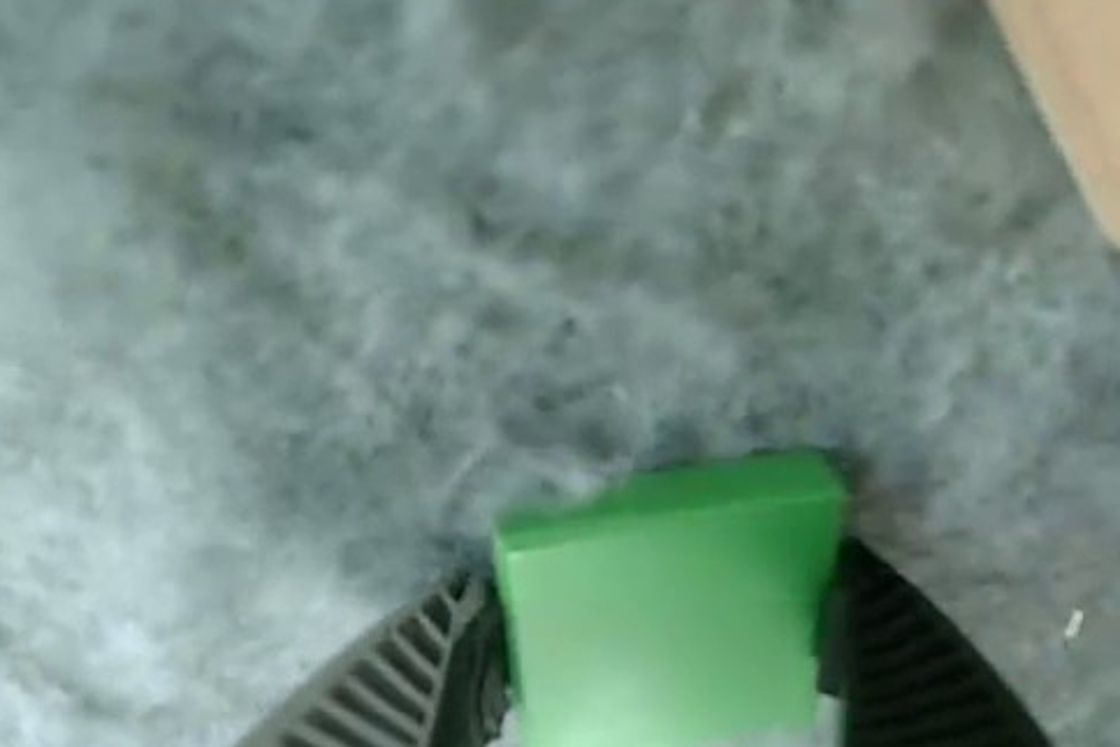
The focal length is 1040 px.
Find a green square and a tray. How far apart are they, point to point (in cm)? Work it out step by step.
Green square: at (668, 611), depth ~ 11.4 cm
Tray: at (1100, 82), depth ~ 8.4 cm
Offset in the image plane ~ 5.7 cm
Depth offset = 11.4 - 8.4 = 3.0 cm
Straight-line distance = sqrt(offset in the image plane**2 + depth offset**2) = sqrt(5.7**2 + 3.0**2) = 6.4 cm
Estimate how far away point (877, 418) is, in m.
0.11
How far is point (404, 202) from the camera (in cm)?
9.1
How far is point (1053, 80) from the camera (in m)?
0.09
